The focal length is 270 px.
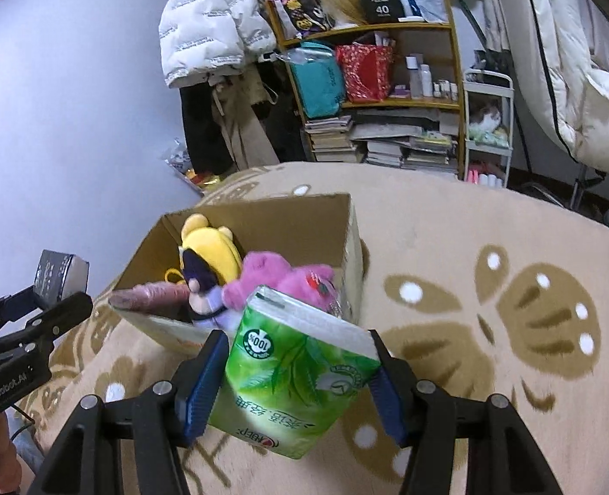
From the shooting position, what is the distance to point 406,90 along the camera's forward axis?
0.931 meters

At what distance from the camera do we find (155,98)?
3.266 ft

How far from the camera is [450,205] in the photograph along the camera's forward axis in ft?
1.228

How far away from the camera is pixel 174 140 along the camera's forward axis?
115.3cm

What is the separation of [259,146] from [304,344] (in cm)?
119.8

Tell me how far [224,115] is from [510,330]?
46.56 inches

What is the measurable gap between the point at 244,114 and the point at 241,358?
117.9 centimetres

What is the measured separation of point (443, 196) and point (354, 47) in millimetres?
781

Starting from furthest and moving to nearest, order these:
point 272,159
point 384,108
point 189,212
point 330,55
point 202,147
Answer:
point 272,159 > point 202,147 > point 384,108 > point 330,55 > point 189,212

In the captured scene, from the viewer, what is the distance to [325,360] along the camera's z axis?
0.287ft

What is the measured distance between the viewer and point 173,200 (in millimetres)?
1258

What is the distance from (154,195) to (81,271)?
1216mm

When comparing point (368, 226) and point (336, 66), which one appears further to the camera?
point (336, 66)

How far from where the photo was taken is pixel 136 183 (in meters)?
1.056

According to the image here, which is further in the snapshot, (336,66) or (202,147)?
(202,147)

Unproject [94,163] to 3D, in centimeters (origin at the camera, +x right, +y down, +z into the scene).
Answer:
(-90.4, -38.8, 85.6)

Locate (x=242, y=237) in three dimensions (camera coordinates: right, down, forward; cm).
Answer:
(-7.4, -1.2, 31.5)

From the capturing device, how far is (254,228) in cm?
29.9

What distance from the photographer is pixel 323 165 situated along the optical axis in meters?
0.569

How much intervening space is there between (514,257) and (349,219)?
0.245m

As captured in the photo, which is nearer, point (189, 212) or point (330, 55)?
point (189, 212)

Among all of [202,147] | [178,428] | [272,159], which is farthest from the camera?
[272,159]

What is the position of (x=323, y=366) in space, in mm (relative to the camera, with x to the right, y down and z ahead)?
(7, 42, 88)
